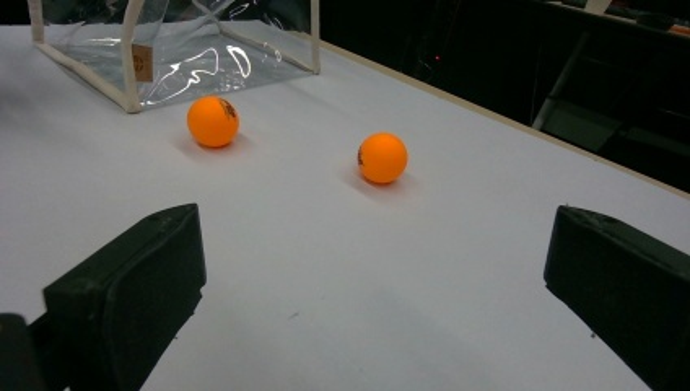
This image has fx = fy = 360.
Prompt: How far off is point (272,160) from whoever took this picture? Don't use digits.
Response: Twenty-nine centimetres

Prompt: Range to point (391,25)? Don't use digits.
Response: One hundred sixty-nine centimetres

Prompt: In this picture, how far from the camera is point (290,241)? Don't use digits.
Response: Twenty-two centimetres

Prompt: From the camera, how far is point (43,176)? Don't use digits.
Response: Twenty-three centimetres

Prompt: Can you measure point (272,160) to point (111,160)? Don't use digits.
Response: Twelve centimetres

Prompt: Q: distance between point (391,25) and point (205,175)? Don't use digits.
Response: One hundred sixty-seven centimetres

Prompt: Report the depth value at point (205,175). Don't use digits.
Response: Twenty-six centimetres

